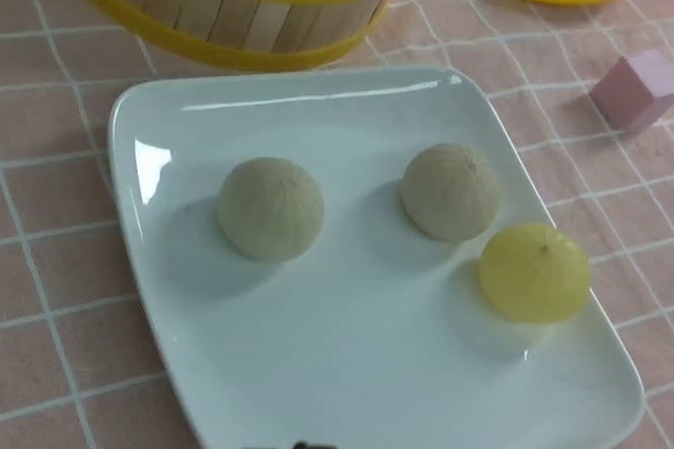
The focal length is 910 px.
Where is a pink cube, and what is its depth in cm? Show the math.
Location: (637, 91)
Edges: (607, 117), (669, 61)
Size in the image = sqrt((669 - 607)^2 + (117 - 61)^2) = 84 px
Actual size: about 5.2 cm
Distance = focal length * actual size / size in the image = 910 * 5.2 / 84 = 56.3 cm
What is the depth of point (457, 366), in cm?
45.0
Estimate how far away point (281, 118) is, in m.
0.490
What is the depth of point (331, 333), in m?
0.437
